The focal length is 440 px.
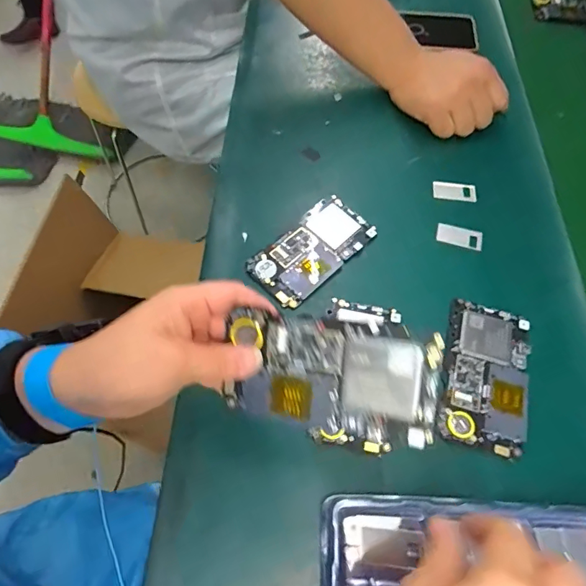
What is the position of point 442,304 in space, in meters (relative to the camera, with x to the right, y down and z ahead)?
(0.136, 0.010, 0.413)

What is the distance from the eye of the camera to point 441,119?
48.7cm

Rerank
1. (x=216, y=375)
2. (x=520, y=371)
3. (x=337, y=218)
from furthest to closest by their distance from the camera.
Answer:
(x=337, y=218) > (x=520, y=371) > (x=216, y=375)

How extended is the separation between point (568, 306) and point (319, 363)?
0.878 ft

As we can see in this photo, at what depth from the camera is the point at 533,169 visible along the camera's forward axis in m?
0.475

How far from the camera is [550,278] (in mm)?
417

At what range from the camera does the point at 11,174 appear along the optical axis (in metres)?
1.283

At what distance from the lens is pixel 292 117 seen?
20.56 inches

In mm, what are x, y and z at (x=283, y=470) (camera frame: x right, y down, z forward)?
(-10, 161, 408)

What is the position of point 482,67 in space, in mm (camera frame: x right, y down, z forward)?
(207, -248, 490)

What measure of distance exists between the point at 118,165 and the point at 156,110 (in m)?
0.625

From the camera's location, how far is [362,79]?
1.848ft

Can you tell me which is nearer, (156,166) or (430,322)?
(430,322)

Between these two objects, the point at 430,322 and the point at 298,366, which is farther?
the point at 430,322

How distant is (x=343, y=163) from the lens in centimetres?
49.1

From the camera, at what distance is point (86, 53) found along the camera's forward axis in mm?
740

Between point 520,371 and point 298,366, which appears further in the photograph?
point 520,371

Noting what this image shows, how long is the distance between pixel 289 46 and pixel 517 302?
42.3 centimetres

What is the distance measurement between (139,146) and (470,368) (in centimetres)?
130.4

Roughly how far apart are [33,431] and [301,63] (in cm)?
50.9

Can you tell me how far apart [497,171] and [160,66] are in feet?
1.790

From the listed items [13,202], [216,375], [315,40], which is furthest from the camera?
[13,202]

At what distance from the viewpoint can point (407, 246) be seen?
0.451m
